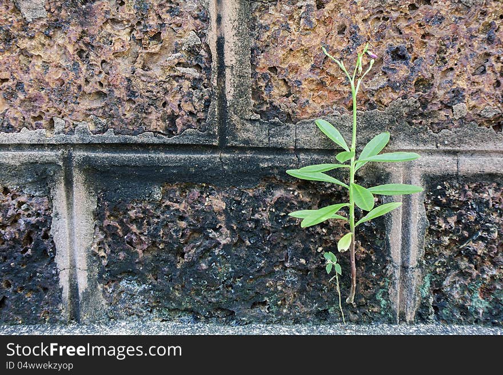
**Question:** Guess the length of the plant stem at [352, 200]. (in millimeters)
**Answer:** About 240 mm.

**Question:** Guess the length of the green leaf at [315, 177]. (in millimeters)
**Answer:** About 62 mm.

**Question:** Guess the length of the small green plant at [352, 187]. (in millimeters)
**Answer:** About 260 mm.

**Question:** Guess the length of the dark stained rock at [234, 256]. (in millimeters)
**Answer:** About 327 mm.

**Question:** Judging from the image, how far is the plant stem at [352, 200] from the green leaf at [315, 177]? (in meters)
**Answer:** About 0.044 m.

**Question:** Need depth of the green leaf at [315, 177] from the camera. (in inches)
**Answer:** About 17.9 in.

